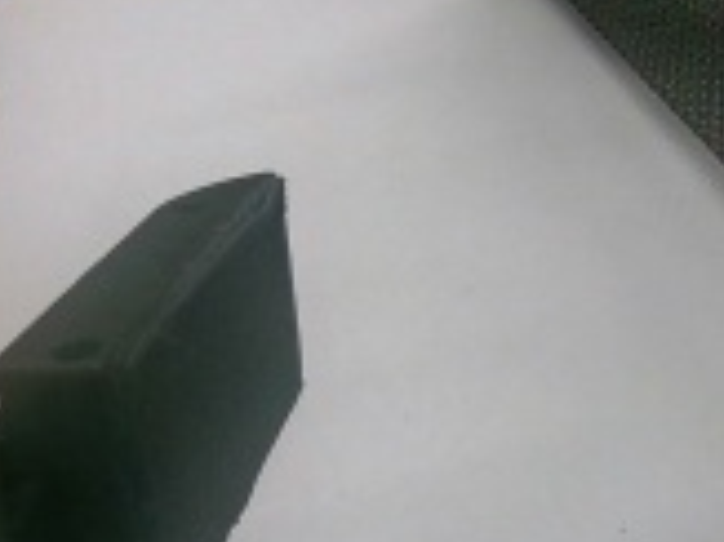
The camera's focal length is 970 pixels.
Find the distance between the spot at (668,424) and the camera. 20.2 cm.
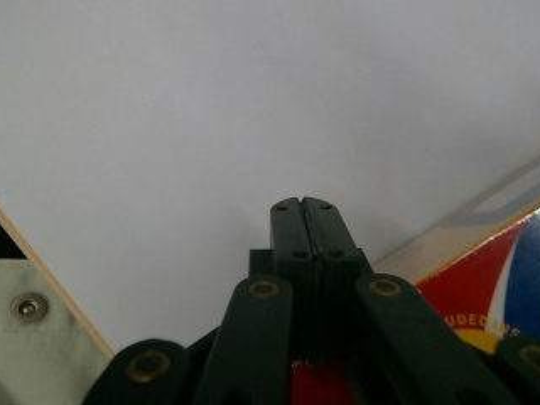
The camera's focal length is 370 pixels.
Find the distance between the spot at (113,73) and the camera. 16.1 cm.
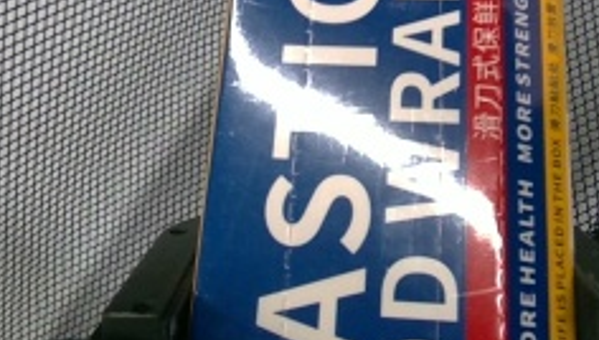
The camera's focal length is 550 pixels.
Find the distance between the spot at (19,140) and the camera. 27.5 cm.
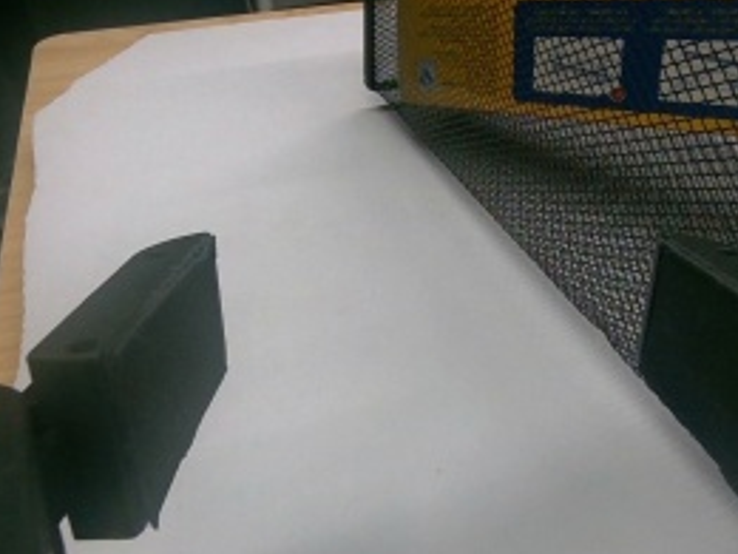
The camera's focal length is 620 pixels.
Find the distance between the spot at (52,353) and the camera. 7.2 cm.
